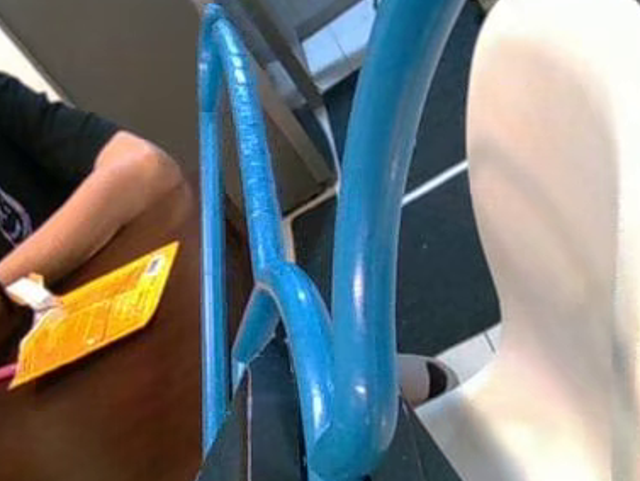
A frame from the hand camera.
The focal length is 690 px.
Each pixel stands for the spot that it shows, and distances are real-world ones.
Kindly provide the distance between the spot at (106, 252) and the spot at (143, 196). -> 7.5 centimetres
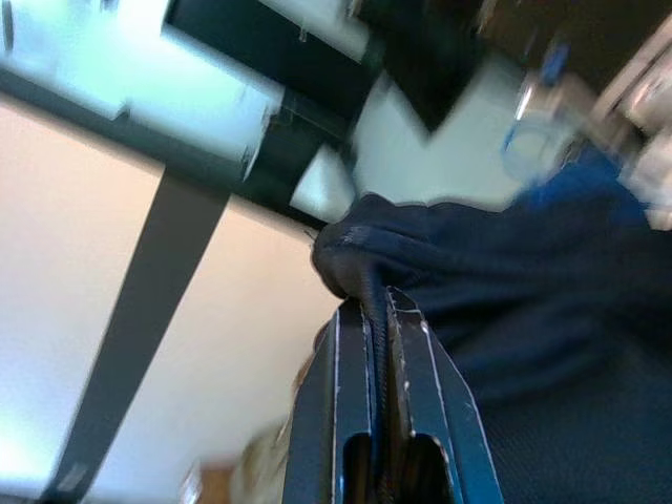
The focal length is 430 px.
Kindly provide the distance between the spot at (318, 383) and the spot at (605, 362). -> 8.0 centimetres
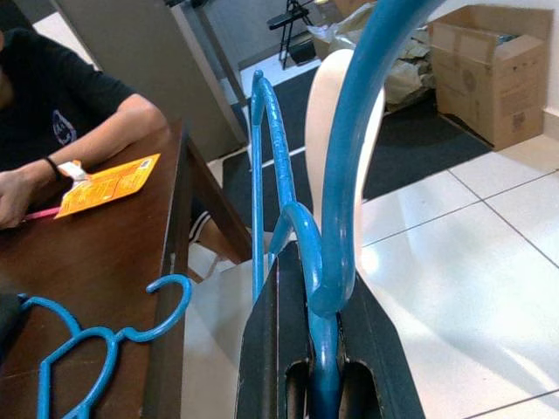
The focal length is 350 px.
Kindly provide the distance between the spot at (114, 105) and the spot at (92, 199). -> 29.9 centimetres
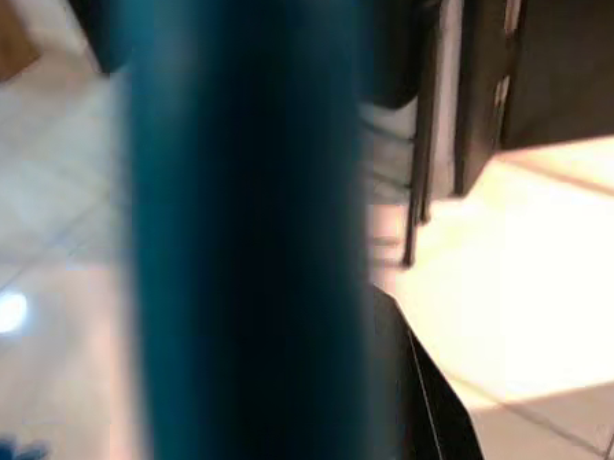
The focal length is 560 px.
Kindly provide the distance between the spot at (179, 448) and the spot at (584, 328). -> 108.0 centimetres
